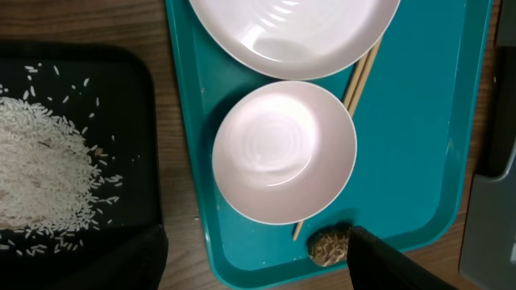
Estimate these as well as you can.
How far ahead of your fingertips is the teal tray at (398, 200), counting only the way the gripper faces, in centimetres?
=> Looks like 17.9 centimetres.
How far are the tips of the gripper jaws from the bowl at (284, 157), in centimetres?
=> I estimate 15.8 centimetres.
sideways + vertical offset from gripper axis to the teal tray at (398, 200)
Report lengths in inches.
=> Shift 6.5 inches to the right and 4.8 inches down.
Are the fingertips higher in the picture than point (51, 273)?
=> Yes.
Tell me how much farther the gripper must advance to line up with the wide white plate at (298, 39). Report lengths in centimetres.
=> 17.3 centimetres in the pointing direction.
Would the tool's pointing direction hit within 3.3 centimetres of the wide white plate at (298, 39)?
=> No.
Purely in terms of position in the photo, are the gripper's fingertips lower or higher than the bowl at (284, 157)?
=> The gripper's fingertips are lower in the photo.
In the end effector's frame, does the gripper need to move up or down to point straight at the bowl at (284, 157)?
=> To aim directly at the bowl at (284, 157), the end effector must shift, in its own frame, down.
